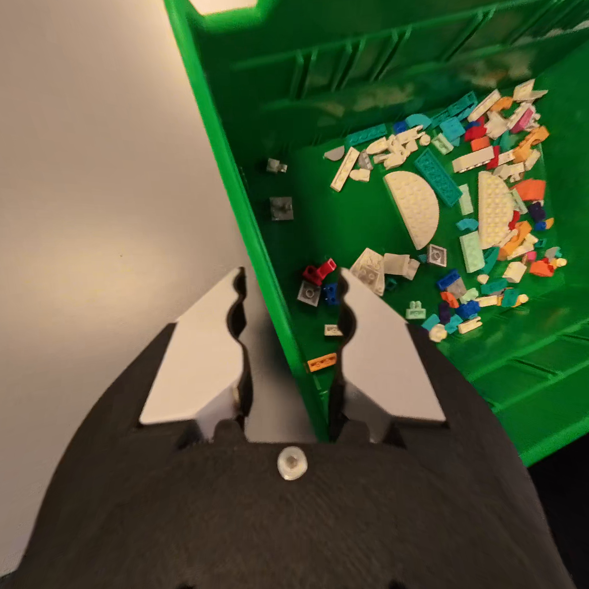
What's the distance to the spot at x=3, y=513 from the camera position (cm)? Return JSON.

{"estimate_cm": 16}

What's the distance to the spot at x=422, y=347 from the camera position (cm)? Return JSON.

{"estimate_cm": 8}

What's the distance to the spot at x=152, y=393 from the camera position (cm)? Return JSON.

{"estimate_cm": 7}

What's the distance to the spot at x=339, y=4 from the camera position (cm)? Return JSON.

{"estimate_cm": 9}

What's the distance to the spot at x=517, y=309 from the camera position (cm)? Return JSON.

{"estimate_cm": 22}

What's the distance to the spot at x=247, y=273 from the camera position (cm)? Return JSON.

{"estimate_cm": 18}

